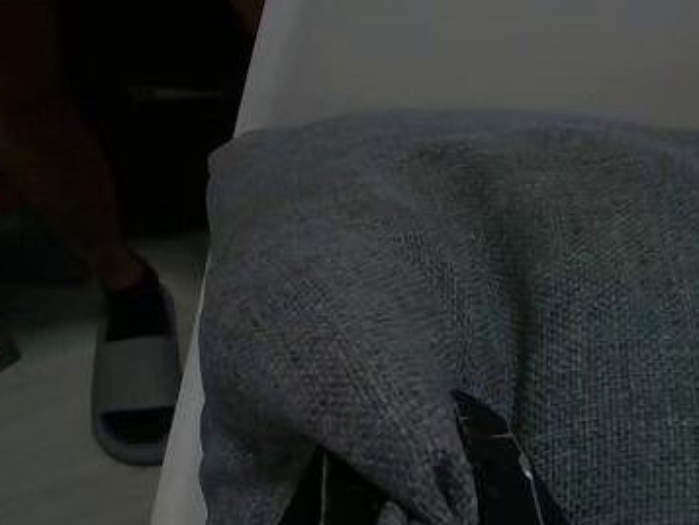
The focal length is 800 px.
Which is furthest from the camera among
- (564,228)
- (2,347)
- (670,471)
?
(2,347)

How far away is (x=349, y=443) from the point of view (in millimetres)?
82

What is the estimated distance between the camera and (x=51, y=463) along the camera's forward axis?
940mm

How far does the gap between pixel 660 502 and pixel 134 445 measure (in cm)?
91.4

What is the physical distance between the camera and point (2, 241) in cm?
106.3

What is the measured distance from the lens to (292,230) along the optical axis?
0.119 m

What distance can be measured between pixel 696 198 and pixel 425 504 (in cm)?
8.6

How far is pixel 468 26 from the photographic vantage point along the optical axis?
423 mm

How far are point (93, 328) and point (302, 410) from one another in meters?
1.042

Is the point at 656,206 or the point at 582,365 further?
the point at 656,206

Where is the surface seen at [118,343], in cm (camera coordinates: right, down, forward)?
(-28.0, 10.0, 98.3)

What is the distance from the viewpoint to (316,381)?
8.8 cm

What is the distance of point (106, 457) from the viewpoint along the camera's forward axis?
946 mm

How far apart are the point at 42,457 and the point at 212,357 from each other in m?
0.932

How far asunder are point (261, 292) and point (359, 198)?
3.1cm

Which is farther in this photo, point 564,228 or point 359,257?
point 564,228

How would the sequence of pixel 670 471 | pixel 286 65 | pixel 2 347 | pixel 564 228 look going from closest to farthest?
pixel 670 471
pixel 564 228
pixel 286 65
pixel 2 347

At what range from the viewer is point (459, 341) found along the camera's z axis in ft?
0.344

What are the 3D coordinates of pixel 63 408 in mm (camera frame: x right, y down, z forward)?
(-352, 181, 989)

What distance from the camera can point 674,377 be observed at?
0.364 feet

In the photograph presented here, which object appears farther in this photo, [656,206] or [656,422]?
[656,206]

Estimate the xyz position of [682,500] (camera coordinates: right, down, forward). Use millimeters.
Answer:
(42, 30, 98)
